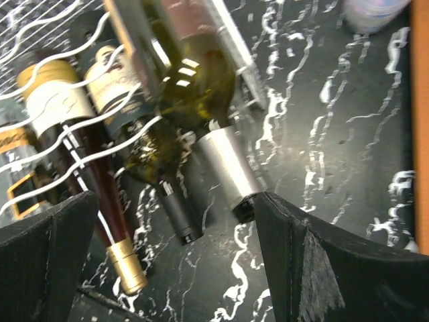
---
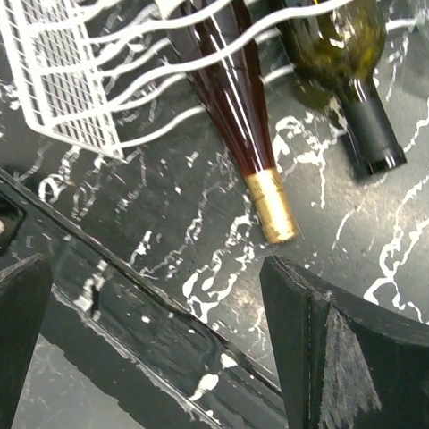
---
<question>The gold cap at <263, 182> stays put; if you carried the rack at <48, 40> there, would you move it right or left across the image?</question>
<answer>right</answer>
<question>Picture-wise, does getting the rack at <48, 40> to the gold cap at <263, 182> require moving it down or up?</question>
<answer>down</answer>
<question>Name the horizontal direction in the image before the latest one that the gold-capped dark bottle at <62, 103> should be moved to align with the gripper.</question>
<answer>right</answer>
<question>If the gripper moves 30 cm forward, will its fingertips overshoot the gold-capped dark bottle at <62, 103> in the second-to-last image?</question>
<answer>yes</answer>
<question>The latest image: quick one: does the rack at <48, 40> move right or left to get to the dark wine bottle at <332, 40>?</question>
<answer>right</answer>
